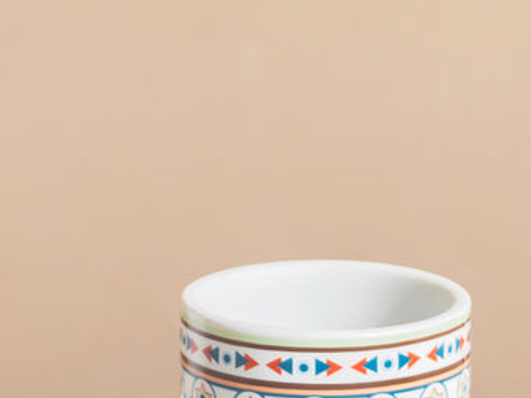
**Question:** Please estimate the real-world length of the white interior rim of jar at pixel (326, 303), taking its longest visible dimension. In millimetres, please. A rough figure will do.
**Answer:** 83

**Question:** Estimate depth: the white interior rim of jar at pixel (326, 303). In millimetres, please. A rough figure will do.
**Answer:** 653

